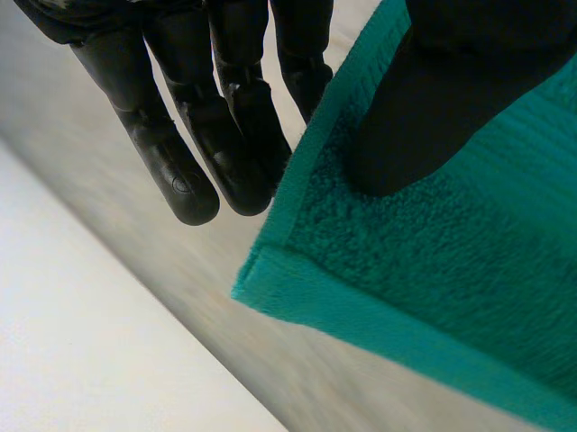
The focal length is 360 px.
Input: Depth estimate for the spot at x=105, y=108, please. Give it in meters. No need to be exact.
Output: 0.73
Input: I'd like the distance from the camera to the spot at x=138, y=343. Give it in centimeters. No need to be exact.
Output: 61
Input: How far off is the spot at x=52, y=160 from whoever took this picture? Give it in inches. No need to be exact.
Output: 29
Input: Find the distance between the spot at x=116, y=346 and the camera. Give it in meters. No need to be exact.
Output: 0.61
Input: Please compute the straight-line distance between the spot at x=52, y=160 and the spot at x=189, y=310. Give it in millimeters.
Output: 452
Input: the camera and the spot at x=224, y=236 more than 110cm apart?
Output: Nope
